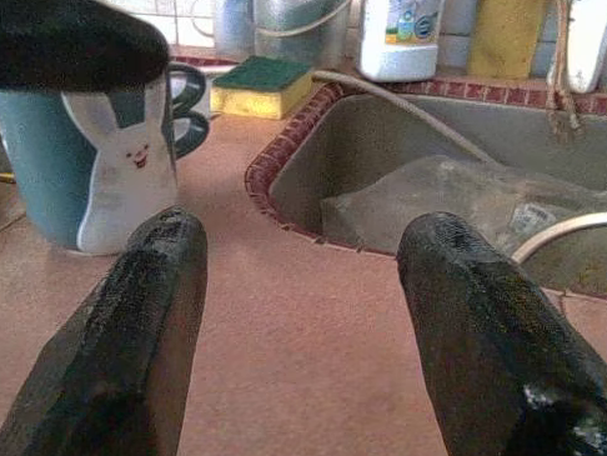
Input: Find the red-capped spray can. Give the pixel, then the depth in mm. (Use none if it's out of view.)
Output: none
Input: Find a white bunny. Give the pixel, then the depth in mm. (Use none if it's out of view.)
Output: (106, 174), 217 mm
